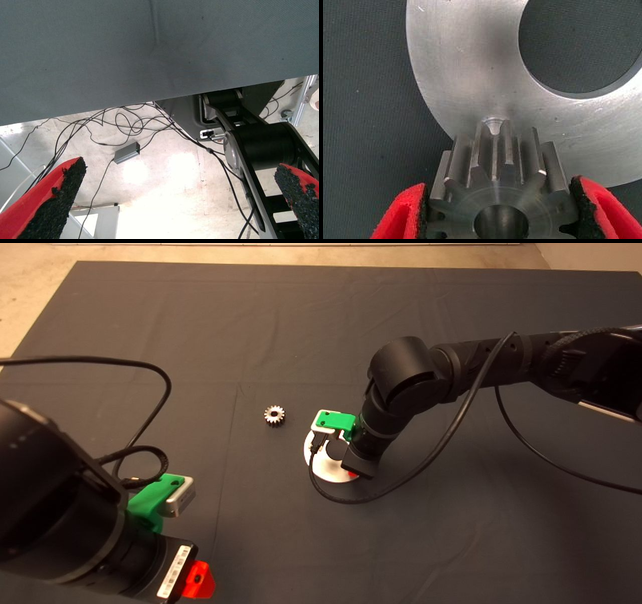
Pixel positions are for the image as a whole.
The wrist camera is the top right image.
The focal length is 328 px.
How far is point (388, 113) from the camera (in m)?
0.15
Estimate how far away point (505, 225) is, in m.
0.09
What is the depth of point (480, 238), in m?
0.09
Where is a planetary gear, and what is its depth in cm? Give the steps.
Location: (502, 212)
Edge pixels: (431, 194), (574, 205)
Apparent span = sqrt((574 - 431)^2 + (205 - 194)^2) = 143 px
Actual span ≈ 3.8 cm
Distance from the camera = focal length * actual span / apparent span = 328 * 3.8 / 143 = 8.7 cm
